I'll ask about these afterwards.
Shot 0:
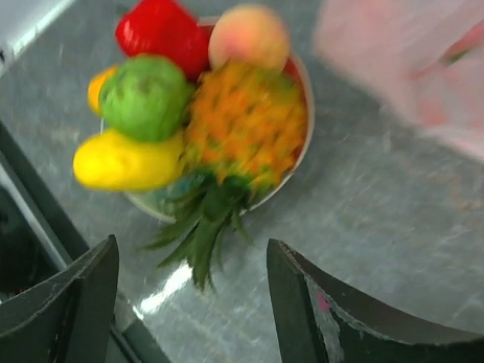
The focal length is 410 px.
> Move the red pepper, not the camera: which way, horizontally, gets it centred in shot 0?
Right.
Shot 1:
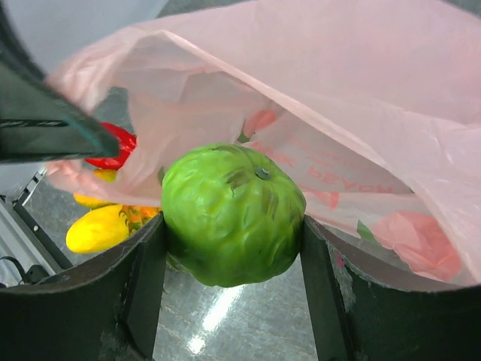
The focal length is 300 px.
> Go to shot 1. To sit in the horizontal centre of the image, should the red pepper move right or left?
Right.
